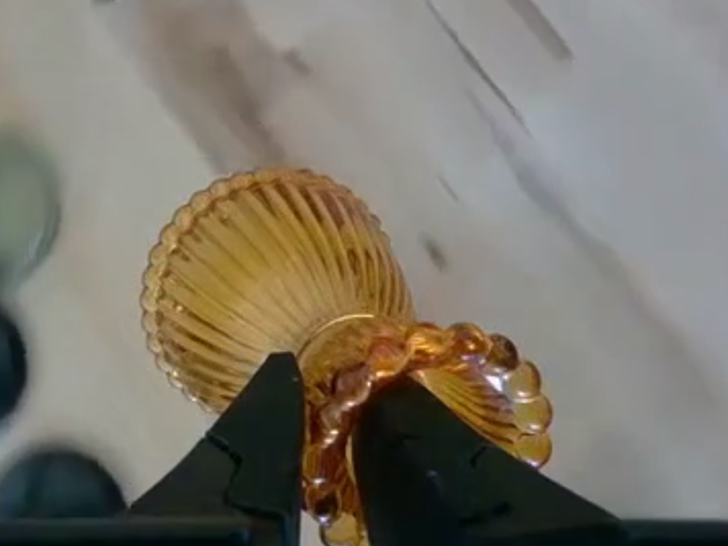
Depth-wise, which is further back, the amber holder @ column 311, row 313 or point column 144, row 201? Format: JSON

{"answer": "point column 144, row 201"}

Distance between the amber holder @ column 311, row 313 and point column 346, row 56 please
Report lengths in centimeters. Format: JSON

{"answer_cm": 31.3}

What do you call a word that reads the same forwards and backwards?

A palindrome

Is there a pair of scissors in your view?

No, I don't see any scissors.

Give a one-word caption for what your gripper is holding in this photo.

Glassware

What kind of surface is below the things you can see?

A pale, wood-look surface

